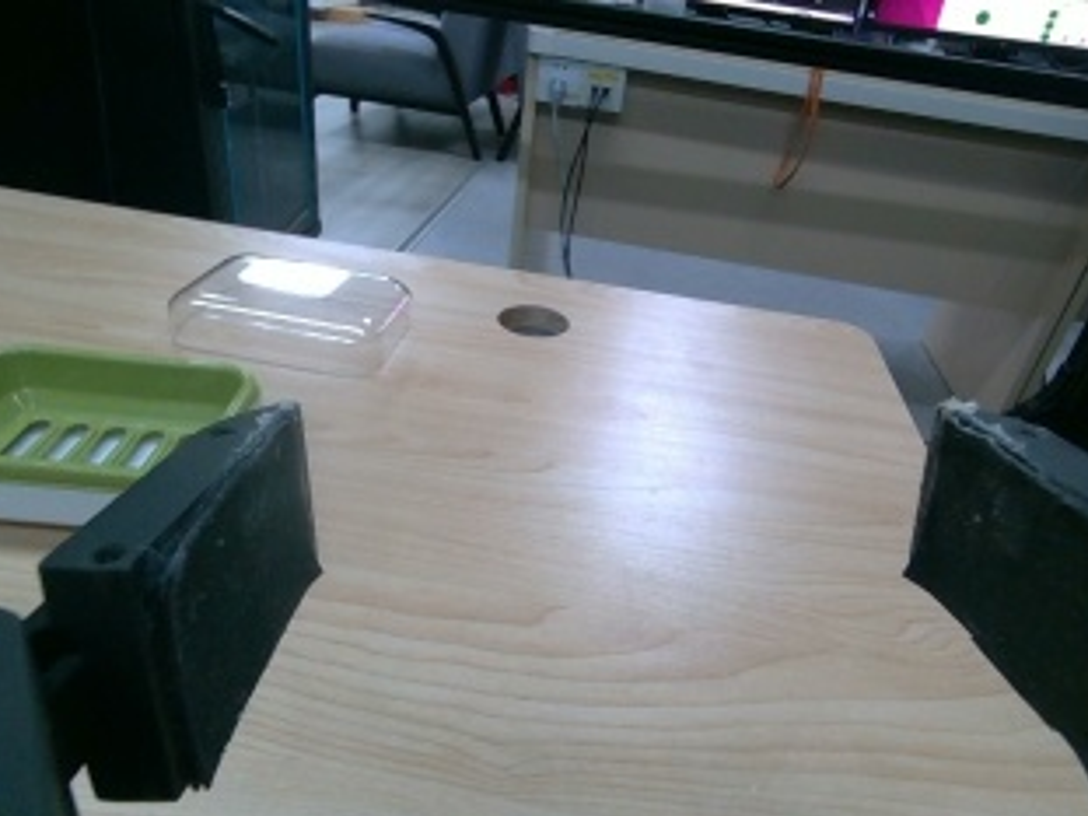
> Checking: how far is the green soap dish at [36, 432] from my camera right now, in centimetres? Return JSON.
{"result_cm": 34.5}
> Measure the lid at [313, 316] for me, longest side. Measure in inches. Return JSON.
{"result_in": 5.1}
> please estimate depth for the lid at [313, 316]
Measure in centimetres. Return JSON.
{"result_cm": 43.1}
